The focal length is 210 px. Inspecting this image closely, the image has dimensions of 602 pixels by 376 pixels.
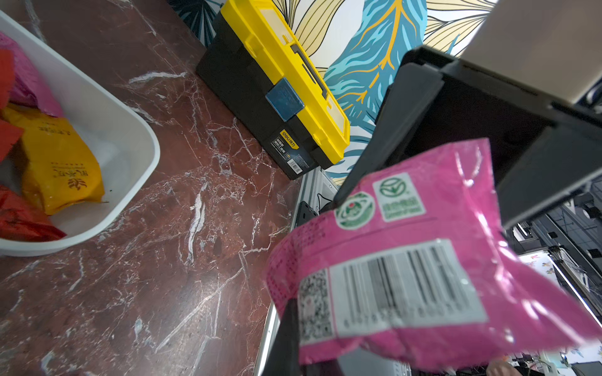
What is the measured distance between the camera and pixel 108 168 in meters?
0.26

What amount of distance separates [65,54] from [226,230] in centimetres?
30.8

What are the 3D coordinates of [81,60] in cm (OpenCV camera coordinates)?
(-30.1, -16.4, 29.0)

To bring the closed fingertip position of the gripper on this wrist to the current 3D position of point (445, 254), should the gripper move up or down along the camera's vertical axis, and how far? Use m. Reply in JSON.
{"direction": "up", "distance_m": 0.034}

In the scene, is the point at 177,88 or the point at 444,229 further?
the point at 177,88

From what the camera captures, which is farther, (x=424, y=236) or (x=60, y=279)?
(x=60, y=279)

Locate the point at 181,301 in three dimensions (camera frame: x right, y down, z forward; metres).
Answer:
(-0.152, 0.137, 0.270)

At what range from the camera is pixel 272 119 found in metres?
0.47

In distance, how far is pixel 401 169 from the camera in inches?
3.05

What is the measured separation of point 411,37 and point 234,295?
62.7cm

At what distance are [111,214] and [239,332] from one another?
228 mm

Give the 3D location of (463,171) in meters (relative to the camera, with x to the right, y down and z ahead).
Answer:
(0.051, -0.005, 0.066)

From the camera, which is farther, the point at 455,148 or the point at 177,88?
the point at 177,88

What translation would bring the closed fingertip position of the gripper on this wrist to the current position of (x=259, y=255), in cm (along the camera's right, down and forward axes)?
(-7.6, 6.9, 29.9)

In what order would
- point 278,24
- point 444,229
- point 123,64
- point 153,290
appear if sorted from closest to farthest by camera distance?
point 444,229 < point 153,290 < point 123,64 < point 278,24

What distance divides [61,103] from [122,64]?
5.16 inches

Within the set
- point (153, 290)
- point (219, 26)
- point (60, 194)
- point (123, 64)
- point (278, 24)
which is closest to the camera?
point (60, 194)

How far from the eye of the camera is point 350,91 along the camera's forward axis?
581 mm

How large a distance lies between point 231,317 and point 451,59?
36.4cm

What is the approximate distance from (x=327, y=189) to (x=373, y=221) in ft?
2.15

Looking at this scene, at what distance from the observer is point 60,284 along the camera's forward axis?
0.20 m

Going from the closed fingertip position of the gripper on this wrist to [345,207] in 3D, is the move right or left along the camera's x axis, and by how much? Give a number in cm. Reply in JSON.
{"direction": "right", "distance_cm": 1.7}

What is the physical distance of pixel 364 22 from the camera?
0.49 metres

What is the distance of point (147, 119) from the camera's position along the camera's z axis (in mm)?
330

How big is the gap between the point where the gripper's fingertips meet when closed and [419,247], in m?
0.06

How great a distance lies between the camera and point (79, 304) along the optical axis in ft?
0.67

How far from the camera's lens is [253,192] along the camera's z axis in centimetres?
44.9
